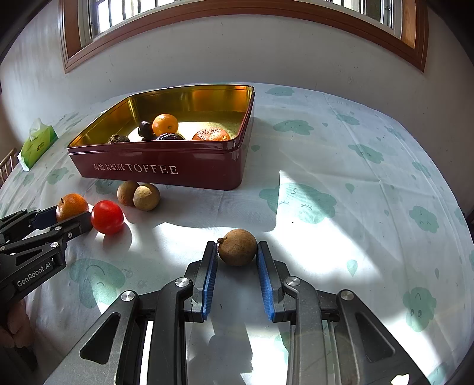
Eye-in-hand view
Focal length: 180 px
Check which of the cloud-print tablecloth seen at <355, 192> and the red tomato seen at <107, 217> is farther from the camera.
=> The cloud-print tablecloth.
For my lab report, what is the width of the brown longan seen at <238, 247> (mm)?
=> 25 mm.
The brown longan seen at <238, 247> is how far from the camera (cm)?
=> 10.8 cm.
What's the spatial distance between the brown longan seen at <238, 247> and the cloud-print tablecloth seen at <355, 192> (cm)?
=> 14.2 cm.
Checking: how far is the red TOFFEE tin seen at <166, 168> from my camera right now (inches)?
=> 6.2 in.
